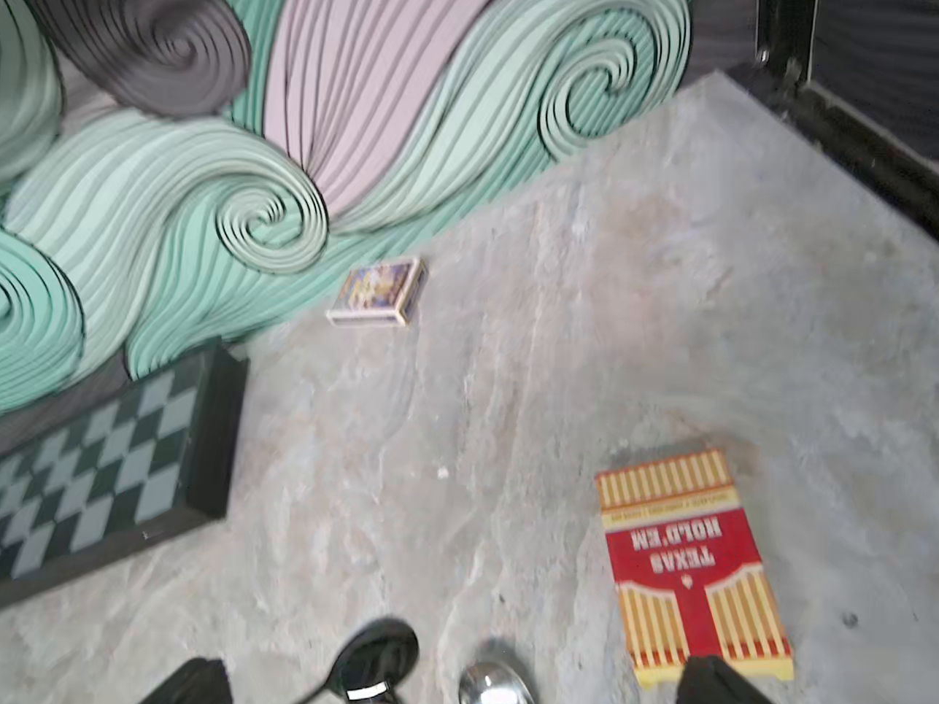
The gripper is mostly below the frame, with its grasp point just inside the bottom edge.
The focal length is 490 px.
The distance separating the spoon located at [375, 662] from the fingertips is 0.223 m.
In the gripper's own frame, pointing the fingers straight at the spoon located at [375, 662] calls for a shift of 0.041 m to the left and 0.173 m down.
